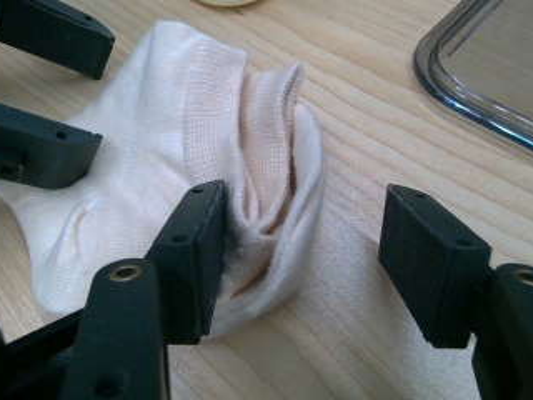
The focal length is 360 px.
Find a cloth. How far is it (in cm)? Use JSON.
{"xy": [199, 122], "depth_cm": 11.1}
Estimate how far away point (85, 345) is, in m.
0.05
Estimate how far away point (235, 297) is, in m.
0.09
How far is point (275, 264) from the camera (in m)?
0.09
